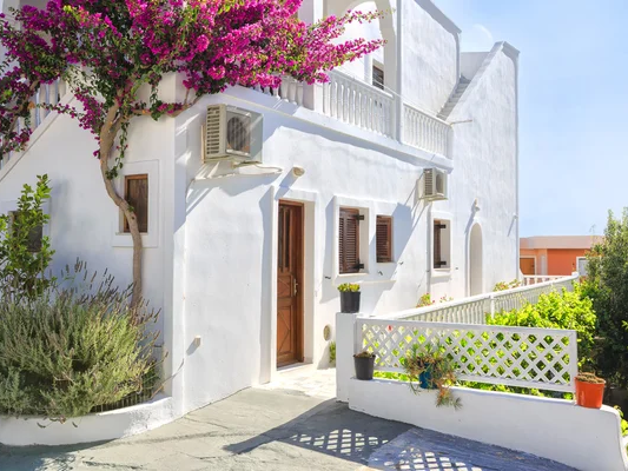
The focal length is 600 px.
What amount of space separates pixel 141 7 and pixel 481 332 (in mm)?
4914

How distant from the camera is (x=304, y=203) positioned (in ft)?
29.5

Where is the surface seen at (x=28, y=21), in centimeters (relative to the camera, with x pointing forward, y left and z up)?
(672, 320, 240)

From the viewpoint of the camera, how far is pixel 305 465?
17.7ft

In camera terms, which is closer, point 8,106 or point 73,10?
point 73,10

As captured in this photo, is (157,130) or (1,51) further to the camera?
(1,51)

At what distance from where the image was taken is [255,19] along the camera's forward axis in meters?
6.77

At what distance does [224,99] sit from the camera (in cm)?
713

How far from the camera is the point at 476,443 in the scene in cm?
618

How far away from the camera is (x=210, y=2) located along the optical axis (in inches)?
244

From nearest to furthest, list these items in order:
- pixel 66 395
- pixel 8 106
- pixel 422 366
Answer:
pixel 66 395
pixel 422 366
pixel 8 106

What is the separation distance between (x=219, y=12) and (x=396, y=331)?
4046 mm

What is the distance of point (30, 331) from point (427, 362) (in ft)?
13.3

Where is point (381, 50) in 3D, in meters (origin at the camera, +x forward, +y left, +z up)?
(13.23, -1.47, 4.08)

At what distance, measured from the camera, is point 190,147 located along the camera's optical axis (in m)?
6.75

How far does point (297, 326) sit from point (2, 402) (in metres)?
4.26

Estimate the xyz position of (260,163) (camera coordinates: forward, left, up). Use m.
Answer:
(7.39, 0.65, 0.89)

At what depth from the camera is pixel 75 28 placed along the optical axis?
6.49 meters

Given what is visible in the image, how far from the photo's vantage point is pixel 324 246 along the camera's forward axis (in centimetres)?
919

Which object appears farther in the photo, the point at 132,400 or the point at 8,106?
the point at 8,106

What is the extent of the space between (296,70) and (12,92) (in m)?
3.67

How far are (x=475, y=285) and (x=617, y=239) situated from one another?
387 centimetres

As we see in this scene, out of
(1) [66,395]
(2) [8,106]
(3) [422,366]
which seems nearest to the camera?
(1) [66,395]
